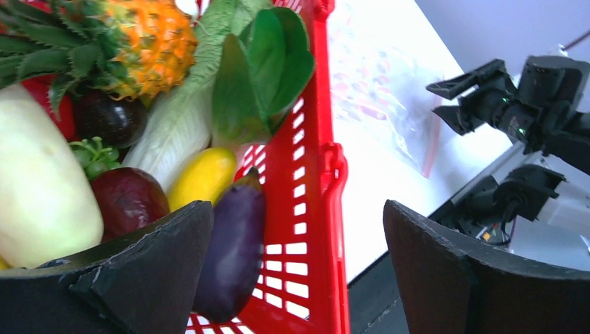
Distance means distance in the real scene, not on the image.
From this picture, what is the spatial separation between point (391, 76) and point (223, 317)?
55.0 centimetres

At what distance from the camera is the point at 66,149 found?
226 millimetres

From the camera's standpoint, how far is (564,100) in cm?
40.2

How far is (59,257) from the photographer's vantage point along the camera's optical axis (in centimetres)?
20.6

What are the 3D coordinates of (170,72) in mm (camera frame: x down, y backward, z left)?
(-99, -291, 125)

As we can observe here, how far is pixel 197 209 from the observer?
0.131 m

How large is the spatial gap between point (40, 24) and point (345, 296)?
28.5 centimetres

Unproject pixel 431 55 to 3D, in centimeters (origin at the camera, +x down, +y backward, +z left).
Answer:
(-27.7, -69.5, -30.9)

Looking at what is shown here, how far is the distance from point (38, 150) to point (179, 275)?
0.176m

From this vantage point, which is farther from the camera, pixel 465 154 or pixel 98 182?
pixel 465 154

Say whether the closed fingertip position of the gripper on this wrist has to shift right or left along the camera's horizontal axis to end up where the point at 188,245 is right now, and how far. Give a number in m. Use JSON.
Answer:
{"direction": "left", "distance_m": 0.042}

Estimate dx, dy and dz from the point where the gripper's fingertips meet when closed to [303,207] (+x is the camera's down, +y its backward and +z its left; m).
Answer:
(0.009, -0.096, -0.005)

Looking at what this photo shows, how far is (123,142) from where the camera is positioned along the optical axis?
1.020 feet

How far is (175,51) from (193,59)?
3.0 cm

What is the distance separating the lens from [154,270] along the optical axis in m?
0.093

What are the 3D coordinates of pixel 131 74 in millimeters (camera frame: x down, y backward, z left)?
(-87, -258, 144)

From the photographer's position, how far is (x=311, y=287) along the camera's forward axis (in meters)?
0.222

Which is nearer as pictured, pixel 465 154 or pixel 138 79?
pixel 138 79

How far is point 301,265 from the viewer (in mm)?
239

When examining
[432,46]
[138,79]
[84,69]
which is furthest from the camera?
[432,46]

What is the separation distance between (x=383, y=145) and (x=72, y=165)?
0.474 meters

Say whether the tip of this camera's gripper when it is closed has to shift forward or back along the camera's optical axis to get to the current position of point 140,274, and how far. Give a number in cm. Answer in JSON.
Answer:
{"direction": "back", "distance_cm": 6.4}

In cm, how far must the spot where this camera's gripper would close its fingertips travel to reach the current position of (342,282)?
8.0

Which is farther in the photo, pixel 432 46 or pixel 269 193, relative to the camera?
pixel 432 46

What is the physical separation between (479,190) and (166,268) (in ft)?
2.165

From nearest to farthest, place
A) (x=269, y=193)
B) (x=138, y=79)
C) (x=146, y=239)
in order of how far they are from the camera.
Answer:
(x=146, y=239) → (x=138, y=79) → (x=269, y=193)

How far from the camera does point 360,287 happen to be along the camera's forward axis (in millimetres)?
465
